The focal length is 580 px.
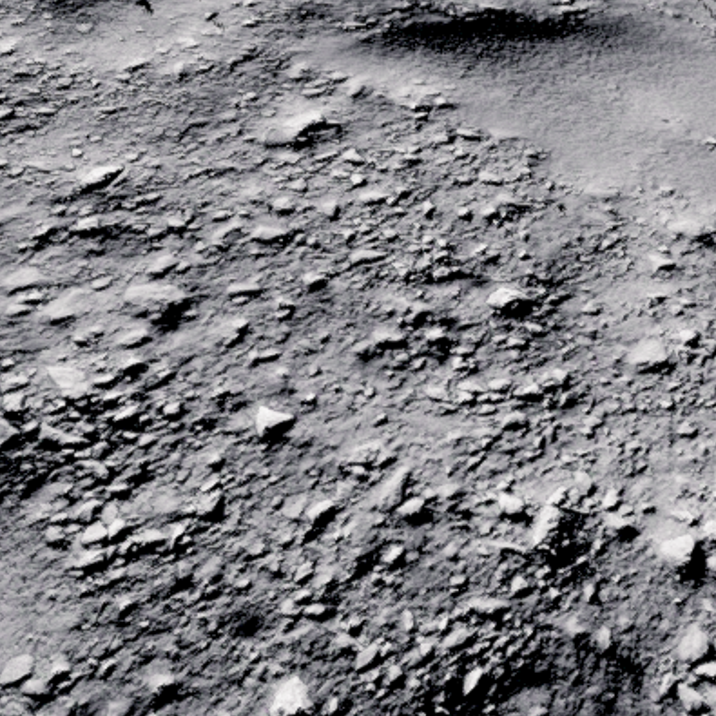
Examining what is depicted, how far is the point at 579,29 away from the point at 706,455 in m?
1.90

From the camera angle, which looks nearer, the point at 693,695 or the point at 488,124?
the point at 693,695

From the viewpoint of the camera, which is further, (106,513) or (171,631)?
(106,513)

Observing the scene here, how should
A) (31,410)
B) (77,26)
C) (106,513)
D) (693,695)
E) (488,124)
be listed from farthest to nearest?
1. (77,26)
2. (488,124)
3. (31,410)
4. (106,513)
5. (693,695)

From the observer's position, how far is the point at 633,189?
164 centimetres

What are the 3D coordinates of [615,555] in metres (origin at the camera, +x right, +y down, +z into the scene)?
(0.47, 0.36, 0.98)

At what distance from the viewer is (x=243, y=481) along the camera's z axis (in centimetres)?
111

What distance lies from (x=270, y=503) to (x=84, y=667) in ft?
1.20

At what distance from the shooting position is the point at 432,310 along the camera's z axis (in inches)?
53.5

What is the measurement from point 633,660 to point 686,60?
2.23m

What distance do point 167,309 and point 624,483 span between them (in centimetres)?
104

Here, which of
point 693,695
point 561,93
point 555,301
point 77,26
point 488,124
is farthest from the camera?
point 77,26

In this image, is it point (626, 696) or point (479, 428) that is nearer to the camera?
point (626, 696)

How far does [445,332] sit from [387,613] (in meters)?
0.63

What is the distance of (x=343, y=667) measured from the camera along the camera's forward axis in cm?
90

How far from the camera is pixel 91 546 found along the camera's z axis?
104 cm

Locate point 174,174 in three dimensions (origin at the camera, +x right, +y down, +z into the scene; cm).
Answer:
(-46, -47, 167)

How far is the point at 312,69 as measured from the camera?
6.57 ft

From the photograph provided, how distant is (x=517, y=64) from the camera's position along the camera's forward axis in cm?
208

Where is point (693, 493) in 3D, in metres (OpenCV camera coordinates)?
(0.67, 0.27, 1.05)

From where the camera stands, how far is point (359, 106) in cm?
188

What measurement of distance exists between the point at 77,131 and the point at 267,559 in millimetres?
1361

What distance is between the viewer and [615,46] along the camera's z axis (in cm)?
221
